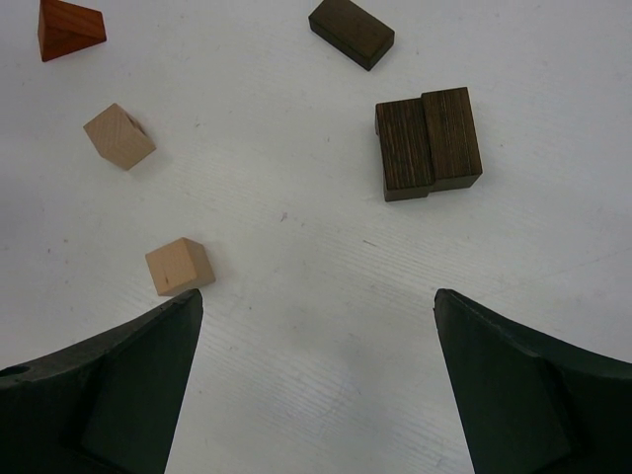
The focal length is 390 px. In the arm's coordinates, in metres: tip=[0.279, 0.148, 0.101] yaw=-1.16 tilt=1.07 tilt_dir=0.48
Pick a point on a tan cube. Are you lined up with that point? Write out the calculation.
Tan cube: pixel (181, 269)
Where the gripper would land, going straight down: (342, 301)
Offset right in the picture ≈ -0.100 m
Offset up in the picture ≈ 0.020 m
Picture right, in the arm's axes = (cos(yaw), sin(yaw)) = (cos(-1.16), sin(-1.16)) = (0.399, -0.917)
Picture up, in the arm's axes = (-sin(yaw), cos(yaw)) = (0.917, 0.399)
Move = offset right × picture right + offset up × picture up = -0.100 × (0.399, -0.917) + 0.020 × (0.917, 0.399) = (-0.022, 0.100) m
Target = tip + move = (0.279, 0.148) + (-0.022, 0.100) = (0.257, 0.248) m
Distance to move = √((-0.022)² + 0.100²) = 0.102 m
Lined up (within 0.02 m)? 0.102 ≥ 0.02, so no
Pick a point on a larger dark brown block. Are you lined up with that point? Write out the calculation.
Larger dark brown block: pixel (457, 167)
Where the gripper would land, going straight down: (342, 301)
Offset right in the picture ≈ 0.074 m
Offset up in the picture ≈ 0.080 m
Picture right, in the arm's axes = (cos(yaw), sin(yaw)) = (cos(-1.16), sin(-1.16)) = (0.399, -0.917)
Picture up, in the arm's axes = (-sin(yaw), cos(yaw)) = (0.917, 0.399)
Move = offset right × picture right + offset up × picture up = 0.074 × (0.399, -0.917) + 0.080 × (0.917, 0.399) = (0.103, -0.036) m
Target = tip + move = (0.279, 0.148) + (0.103, -0.036) = (0.382, 0.112) m
Distance to move = √(0.103² + (-0.036)²) = 0.109 m
Lined up (within 0.02 m)? 0.109 ≥ 0.02, so no
